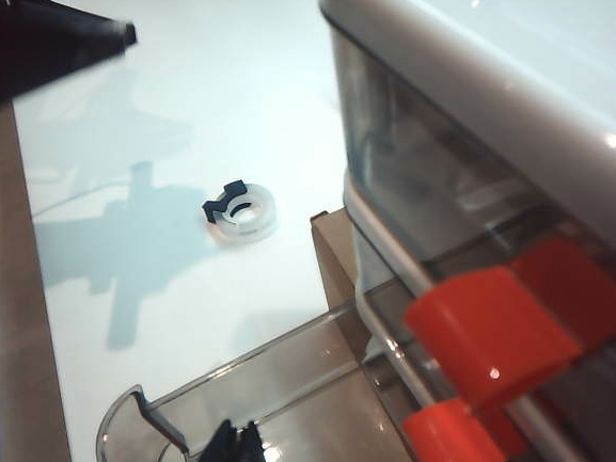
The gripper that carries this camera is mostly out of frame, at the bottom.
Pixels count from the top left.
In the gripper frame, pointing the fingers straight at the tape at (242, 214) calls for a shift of 3.2 centimetres to the left and 9.7 centimetres down.
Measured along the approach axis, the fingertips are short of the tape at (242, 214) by 28.7 centimetres.
